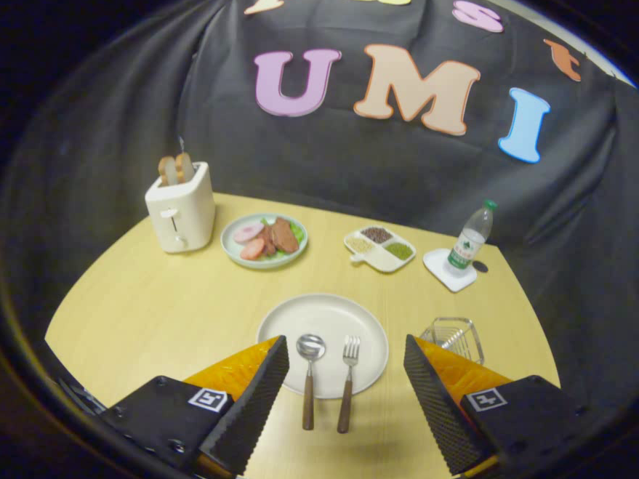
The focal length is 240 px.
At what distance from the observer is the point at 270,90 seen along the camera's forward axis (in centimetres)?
62.1

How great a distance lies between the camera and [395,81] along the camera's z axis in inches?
21.37

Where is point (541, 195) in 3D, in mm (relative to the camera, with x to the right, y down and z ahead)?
(768, -201, 554)

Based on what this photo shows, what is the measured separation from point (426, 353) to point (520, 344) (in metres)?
0.460

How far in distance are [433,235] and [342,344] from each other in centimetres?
54.3

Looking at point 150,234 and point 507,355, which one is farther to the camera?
point 150,234

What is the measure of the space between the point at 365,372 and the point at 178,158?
568 millimetres

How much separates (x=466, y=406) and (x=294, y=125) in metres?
0.819

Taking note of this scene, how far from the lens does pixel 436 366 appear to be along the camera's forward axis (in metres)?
0.090

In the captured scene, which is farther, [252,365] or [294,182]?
[294,182]

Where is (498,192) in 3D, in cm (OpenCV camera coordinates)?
(60.5, -19.8, 63.8)

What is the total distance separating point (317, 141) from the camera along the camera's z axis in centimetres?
71.4

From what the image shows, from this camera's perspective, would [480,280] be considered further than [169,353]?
Yes

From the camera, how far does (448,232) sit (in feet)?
2.598

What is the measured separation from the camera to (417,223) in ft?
2.665

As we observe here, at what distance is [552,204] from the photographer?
533mm

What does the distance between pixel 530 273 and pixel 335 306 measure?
803mm

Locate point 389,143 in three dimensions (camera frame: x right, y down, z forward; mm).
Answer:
(209, -352, 674)

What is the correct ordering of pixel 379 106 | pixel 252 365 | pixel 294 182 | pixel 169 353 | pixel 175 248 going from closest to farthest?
pixel 252 365
pixel 169 353
pixel 175 248
pixel 379 106
pixel 294 182

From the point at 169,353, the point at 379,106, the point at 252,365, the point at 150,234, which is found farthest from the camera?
the point at 379,106

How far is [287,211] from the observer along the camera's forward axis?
708 mm

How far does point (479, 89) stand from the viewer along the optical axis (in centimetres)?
47.0

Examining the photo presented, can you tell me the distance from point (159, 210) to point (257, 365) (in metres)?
0.422
